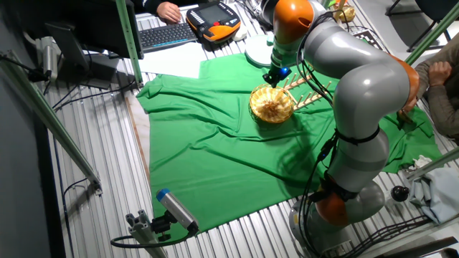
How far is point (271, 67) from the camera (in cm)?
126.8
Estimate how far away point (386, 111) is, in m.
0.78
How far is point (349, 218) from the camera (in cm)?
95.4
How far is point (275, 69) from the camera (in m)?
1.25
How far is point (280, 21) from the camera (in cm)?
103.0
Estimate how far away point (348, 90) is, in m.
0.77
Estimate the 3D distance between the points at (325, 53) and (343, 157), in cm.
29.0
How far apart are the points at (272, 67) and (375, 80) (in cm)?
54.8
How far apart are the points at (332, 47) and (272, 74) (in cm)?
42.5
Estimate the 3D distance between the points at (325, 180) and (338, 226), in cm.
14.3
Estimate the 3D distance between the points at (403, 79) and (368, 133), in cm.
15.0
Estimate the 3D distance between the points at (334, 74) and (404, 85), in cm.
19.3
